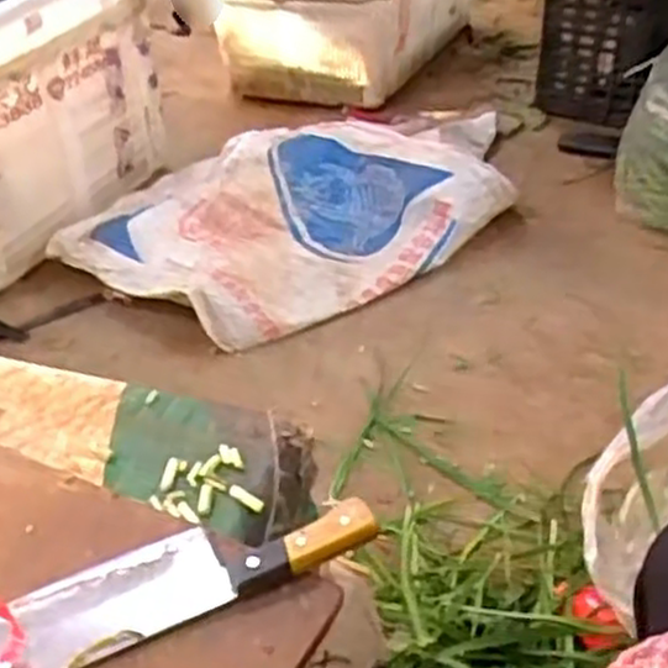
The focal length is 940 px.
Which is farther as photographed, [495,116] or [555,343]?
[495,116]

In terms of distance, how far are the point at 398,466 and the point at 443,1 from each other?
1321mm

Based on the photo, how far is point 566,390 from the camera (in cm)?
124.7

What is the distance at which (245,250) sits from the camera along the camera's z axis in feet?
4.766

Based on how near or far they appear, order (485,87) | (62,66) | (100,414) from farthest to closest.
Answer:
(485,87) > (62,66) > (100,414)

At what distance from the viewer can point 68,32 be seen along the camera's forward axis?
1495 mm

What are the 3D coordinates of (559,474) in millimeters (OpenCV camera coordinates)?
(280, 174, 1145)

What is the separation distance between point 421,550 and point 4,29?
3.231 feet

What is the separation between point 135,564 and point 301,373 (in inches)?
29.15

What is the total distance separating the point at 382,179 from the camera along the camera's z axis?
1.573 meters

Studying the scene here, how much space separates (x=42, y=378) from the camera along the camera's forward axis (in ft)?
2.495

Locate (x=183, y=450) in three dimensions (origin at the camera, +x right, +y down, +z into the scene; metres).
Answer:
(-0.110, 0.085, 0.685)

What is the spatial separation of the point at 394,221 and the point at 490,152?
356 mm

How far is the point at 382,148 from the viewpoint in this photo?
1.632 metres

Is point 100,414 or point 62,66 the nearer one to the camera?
point 100,414

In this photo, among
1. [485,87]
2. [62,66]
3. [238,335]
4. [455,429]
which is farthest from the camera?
[485,87]

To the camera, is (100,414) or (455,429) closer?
(100,414)

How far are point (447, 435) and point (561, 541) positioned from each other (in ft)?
0.724

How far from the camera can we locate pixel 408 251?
1.479 meters

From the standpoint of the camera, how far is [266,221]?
1.531m

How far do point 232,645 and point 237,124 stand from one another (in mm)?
1754

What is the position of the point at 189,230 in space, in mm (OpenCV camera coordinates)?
(-233, -166, 1535)

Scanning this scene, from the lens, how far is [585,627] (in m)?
0.915
